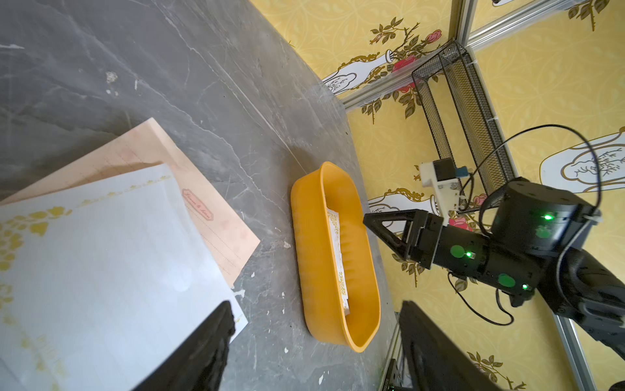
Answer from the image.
what is distance of the shallow mustard-yellow plastic tray at pixel <333, 185> to the camera
=> Approx. 15.3 inches
How far left/right must the TCP travel to sit in line with the paper at pixel <144, 147>?
=> Left 4.8 inches
Checking alignment with the shallow mustard-yellow plastic tray at pixel <333, 185>: does the arm go left or right?
=> Right
